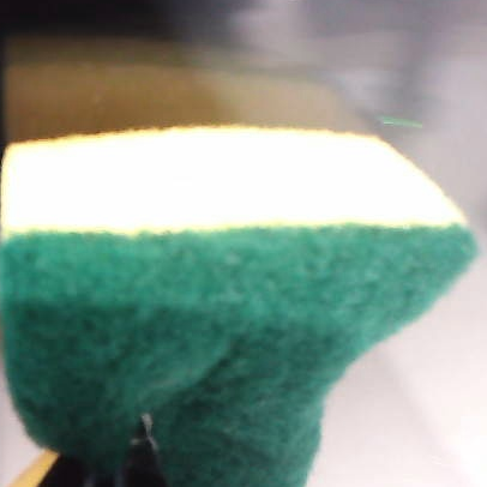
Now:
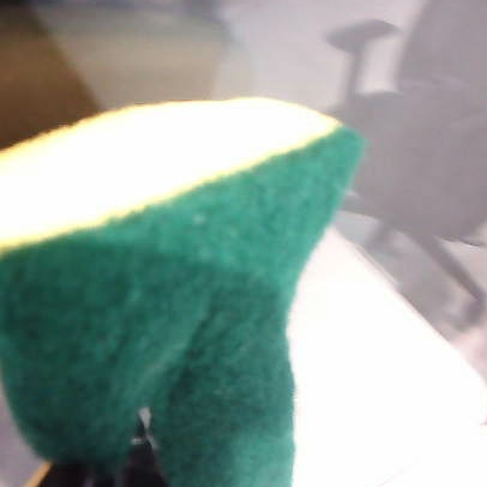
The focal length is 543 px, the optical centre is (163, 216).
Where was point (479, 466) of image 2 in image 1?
out of view
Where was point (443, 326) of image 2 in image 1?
out of view
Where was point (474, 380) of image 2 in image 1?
out of view
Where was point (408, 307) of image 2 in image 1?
out of view
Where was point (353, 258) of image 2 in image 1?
out of view
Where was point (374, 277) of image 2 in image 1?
out of view
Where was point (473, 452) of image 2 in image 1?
out of view
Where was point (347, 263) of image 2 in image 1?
out of view
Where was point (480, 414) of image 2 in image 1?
out of view
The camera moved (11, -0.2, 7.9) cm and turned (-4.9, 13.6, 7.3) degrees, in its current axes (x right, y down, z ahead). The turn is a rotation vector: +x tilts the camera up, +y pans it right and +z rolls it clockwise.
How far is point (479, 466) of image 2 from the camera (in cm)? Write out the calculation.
In image 1: out of view, so can't triangulate
Depth ≈ 51.7 cm
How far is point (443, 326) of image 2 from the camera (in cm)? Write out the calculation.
In image 1: out of view, so can't triangulate
Depth ≈ 63.1 cm
